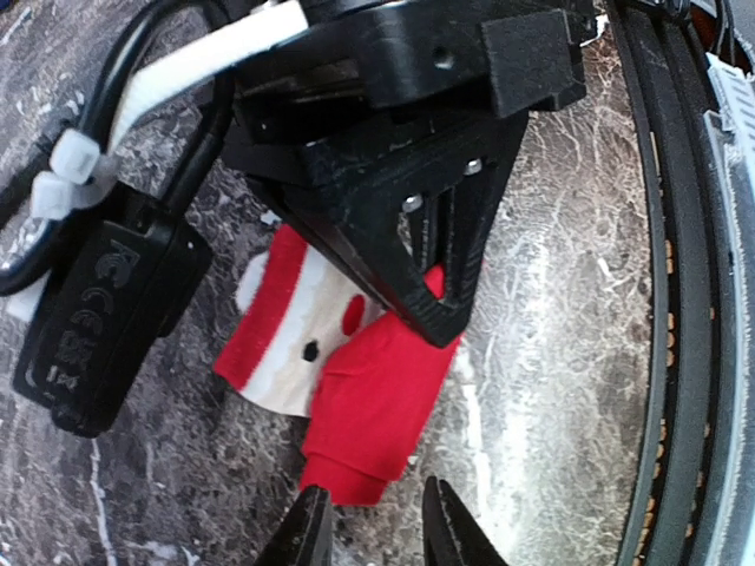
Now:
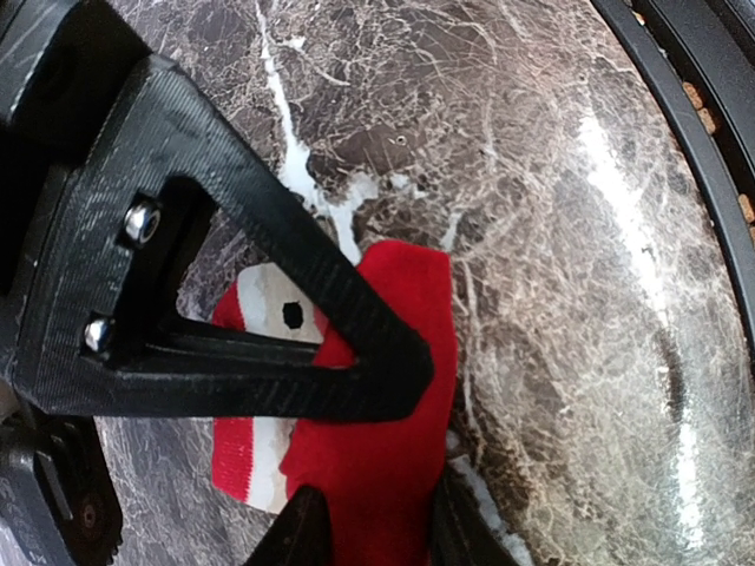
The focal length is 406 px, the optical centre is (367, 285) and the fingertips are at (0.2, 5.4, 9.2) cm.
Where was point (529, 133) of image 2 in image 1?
[578, 220]
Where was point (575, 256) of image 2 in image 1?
[576, 296]
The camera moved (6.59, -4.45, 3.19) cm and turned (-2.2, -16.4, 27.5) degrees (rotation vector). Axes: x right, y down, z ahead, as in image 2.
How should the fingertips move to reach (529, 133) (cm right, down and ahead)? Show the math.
Same point in image 1: (578, 220)
Lens distortion: too large to triangulate
Depth ~ 9.9 cm
Right of the camera ~ 4.4 cm
Down from the camera ~ -4.1 cm
From the fingertips = (right, down, depth) - fingertips = (4.4, -4.1, 9.9) - (0.2, 5.4, 9.2) = (4.2, -9.5, 0.7) cm
Would closing now pinch that exact spot? no
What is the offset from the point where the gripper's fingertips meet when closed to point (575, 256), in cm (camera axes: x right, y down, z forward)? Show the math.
Same point in image 1: (576, 296)
Lens distortion: too large to triangulate
Depth ~ 9.2 cm
Right of the camera ~ 5.2 cm
Down from the camera ~ -0.7 cm
From the fingertips = (right, down, depth) - fingertips = (5.2, -0.7, 9.2) - (0.2, 5.4, 9.2) = (5.0, -6.1, 0.0) cm
Would closing now pinch that exact spot? no
